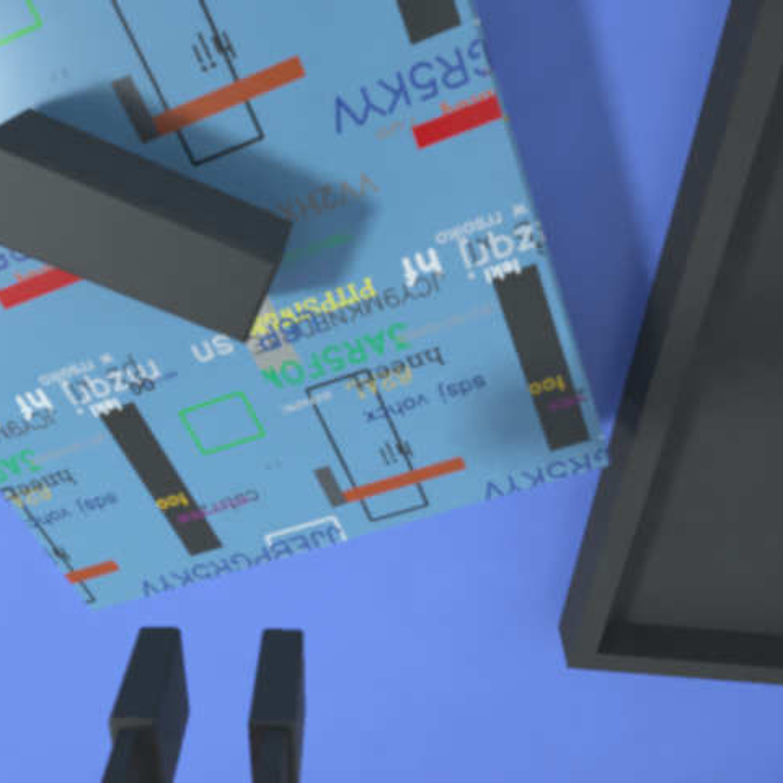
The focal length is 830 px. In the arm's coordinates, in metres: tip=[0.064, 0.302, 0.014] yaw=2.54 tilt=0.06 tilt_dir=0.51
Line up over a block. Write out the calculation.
Block: at (126, 222)
Going straight down, the gripper lands at: (277, 435)
Offset right in the image: about -0.022 m
Offset up in the image: about 0.061 m
Image right, in the arm's axes = (cos(yaw), sin(yaw)) = (cos(2.54), sin(2.54)) = (-0.824, 0.566)
Image up, in the arm's axes = (-sin(yaw), cos(yaw)) = (-0.566, -0.824)
Move = offset right * image right + offset up * image up = -0.022 * (-0.824, 0.566) + 0.061 * (-0.566, -0.824) = (-0.016, -0.063) m
Target = tip + move = (0.064, 0.302) + (-0.016, -0.063) = (0.048, 0.239) m
Distance to move = sqrt((-0.016)^2 + (-0.063)^2) = 0.065 m
Lined up to begin with (within 0.02 m)? 0.065 >= 0.02, so no
